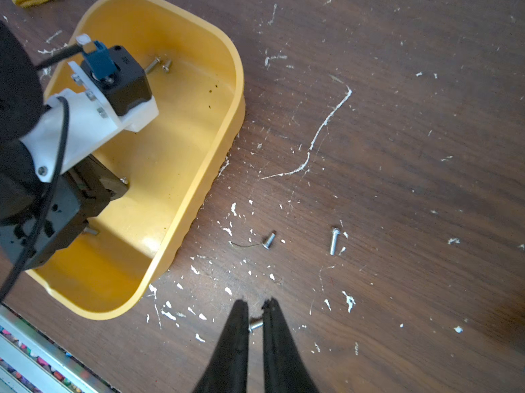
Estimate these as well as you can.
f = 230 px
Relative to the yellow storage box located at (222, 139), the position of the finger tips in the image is lower.
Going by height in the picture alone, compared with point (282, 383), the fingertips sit higher.
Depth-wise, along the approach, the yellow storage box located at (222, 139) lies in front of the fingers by 12 cm.
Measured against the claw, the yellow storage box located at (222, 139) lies left.
